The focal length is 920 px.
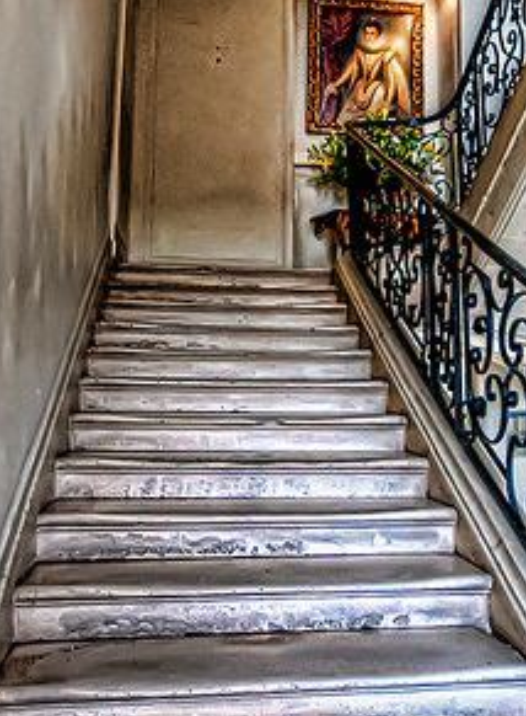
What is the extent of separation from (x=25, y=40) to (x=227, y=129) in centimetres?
489

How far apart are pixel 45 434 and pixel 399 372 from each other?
56.3 inches

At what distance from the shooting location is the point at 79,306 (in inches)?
148

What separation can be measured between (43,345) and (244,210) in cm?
455

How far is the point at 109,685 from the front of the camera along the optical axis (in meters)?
2.27

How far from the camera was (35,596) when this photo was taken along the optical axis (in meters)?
2.56

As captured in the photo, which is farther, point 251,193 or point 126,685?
point 251,193

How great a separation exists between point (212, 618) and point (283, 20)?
6.00 metres

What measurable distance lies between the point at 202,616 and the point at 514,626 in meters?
0.84

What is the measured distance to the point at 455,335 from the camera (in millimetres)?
3388

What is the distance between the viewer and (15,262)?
101 inches

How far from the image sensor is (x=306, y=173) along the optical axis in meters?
7.50

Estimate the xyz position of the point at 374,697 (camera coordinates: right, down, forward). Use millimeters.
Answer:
(276, 810, 2284)

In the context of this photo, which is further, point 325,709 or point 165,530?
point 165,530

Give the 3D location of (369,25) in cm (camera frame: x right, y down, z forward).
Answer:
(93, -289, 771)

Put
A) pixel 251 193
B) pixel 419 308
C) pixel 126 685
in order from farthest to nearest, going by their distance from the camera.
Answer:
pixel 251 193 > pixel 419 308 > pixel 126 685

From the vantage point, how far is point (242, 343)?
411 cm

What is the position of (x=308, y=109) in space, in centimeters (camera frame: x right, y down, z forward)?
(38, -209, 756)

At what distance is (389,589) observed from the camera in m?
2.62

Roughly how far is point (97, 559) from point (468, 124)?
3.86m

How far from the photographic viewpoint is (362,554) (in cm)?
291

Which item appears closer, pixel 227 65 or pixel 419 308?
pixel 419 308

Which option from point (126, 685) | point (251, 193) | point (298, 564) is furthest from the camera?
point (251, 193)
